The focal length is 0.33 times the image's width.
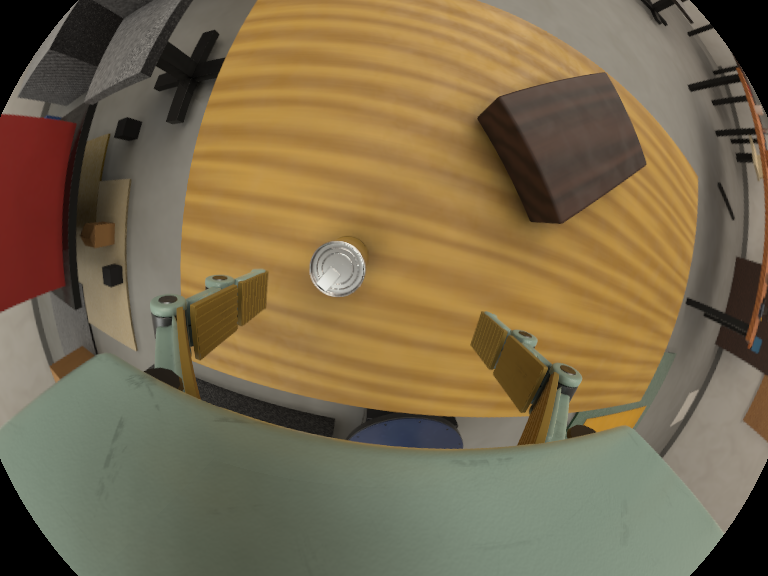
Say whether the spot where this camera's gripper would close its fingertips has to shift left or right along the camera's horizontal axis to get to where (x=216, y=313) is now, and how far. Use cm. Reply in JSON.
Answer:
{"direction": "left", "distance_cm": 8.6}

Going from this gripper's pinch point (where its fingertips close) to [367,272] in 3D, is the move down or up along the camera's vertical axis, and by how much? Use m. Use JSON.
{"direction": "up", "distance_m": 0.039}

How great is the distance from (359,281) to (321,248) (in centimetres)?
5.1

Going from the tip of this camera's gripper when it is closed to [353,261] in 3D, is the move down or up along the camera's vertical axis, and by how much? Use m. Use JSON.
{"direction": "up", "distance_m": 0.044}

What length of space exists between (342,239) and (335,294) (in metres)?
0.06

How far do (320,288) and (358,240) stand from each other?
0.10 m

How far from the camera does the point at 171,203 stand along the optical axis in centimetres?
81.5

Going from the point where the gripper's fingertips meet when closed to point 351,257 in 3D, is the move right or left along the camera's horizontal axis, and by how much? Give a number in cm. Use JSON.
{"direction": "left", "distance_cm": 2.4}

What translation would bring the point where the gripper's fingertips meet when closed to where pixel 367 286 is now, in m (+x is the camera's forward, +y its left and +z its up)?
(0.159, 0.015, 0.020)

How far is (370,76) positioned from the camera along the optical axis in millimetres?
278

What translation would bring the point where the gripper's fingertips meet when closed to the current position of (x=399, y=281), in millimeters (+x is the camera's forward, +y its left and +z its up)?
(158, -30, 27)

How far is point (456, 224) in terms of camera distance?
13.32 inches

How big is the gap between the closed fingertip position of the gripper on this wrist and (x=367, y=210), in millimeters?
181

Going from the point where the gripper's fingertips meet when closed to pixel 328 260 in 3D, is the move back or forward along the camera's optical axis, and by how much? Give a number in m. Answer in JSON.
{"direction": "forward", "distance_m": 0.052}

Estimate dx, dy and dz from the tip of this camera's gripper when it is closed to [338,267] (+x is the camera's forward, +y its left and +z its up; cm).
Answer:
(5.4, 3.8, 3.9)

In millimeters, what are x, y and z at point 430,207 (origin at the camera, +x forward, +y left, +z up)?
(332, -64, 110)

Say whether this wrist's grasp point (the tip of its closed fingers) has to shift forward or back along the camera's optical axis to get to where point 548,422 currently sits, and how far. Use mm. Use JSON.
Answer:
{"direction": "back", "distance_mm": 131}

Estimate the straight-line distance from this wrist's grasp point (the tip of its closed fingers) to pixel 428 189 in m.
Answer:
0.21

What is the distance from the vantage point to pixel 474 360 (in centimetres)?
39.5

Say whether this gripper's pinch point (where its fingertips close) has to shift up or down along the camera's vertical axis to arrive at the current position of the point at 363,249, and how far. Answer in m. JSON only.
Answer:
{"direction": "up", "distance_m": 0.063}
